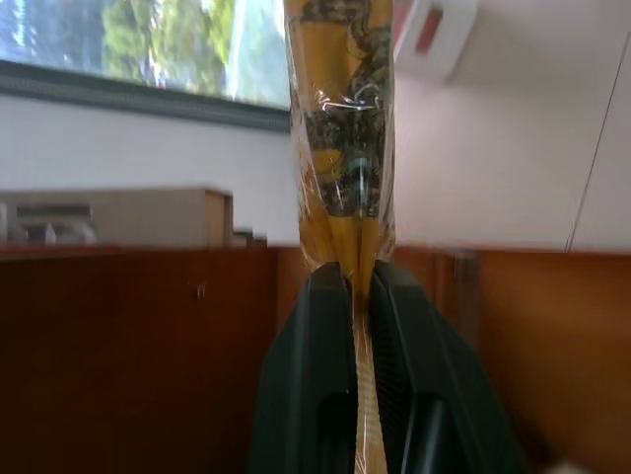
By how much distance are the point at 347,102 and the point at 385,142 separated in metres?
0.013

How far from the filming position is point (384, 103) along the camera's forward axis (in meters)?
0.095

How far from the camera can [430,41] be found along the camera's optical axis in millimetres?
387

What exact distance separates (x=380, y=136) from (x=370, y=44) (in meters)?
0.023

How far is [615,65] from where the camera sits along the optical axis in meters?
0.265

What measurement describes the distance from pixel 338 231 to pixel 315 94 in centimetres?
3.5

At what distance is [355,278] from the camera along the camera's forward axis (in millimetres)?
90

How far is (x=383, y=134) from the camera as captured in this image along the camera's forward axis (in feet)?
0.313

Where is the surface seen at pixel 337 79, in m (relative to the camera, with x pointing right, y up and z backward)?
(0.005, 0.039, -0.094)

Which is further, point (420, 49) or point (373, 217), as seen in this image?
point (420, 49)

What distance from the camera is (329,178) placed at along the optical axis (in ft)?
0.312

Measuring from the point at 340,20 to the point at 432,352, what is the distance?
0.080 m

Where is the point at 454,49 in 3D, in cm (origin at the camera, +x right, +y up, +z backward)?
(13.3, 18.1, -36.9)

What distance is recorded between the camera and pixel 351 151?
3.70 inches

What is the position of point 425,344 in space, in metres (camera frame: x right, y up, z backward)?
(0.019, -0.018, -0.065)

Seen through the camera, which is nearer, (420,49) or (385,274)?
(385,274)

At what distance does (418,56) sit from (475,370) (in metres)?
0.407

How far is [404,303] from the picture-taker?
73 mm

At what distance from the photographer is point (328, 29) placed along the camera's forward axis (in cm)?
9.4

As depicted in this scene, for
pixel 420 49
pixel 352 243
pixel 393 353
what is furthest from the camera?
pixel 420 49

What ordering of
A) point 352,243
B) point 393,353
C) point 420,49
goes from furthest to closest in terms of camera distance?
1. point 420,49
2. point 352,243
3. point 393,353
